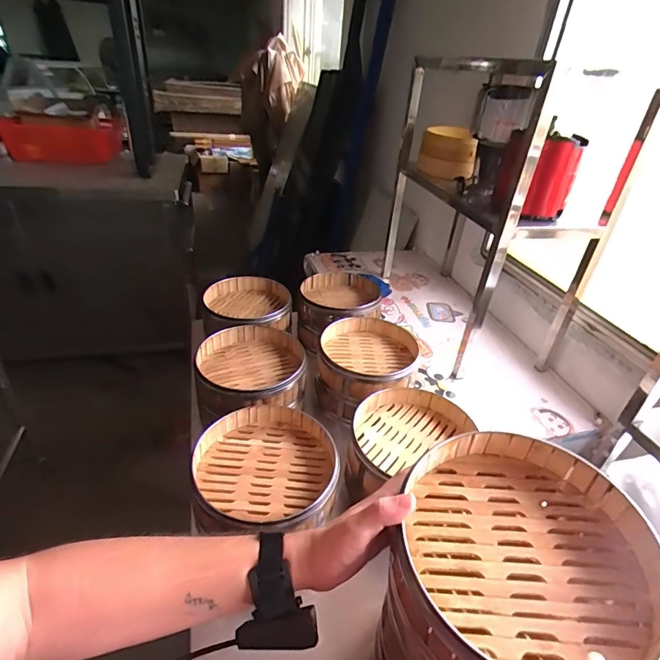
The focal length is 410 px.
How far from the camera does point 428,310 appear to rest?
5.296ft

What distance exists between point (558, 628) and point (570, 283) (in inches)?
42.30

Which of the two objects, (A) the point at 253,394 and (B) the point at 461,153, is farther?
(B) the point at 461,153

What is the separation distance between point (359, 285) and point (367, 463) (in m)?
0.59

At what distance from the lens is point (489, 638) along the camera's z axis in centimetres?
31.3

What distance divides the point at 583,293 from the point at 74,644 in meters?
1.29

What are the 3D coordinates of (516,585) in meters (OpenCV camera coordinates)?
(0.156, 0.214, 0.341)

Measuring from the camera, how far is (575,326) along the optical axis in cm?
122.4

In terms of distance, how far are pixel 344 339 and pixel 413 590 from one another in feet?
2.07

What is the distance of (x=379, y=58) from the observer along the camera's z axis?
233.7cm

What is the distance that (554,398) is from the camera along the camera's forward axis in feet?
3.94

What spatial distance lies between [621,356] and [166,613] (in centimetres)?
123.9

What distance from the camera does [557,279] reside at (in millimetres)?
1176

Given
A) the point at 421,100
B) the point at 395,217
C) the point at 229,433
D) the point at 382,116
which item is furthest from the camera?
the point at 382,116

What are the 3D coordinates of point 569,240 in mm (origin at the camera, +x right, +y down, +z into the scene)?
(635, -237, 1082)

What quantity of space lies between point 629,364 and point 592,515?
3.050ft

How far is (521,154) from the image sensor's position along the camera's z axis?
2.964 ft

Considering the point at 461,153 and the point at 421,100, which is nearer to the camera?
the point at 461,153

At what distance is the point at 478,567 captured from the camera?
35.3 centimetres

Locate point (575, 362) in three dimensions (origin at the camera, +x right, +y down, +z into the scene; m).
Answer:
(0.765, 0.102, 1.270)

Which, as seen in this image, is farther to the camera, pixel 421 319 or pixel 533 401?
pixel 421 319

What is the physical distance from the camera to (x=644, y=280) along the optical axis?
1085 mm

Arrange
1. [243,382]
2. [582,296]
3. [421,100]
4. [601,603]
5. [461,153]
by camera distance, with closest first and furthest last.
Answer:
[601,603], [243,382], [582,296], [461,153], [421,100]
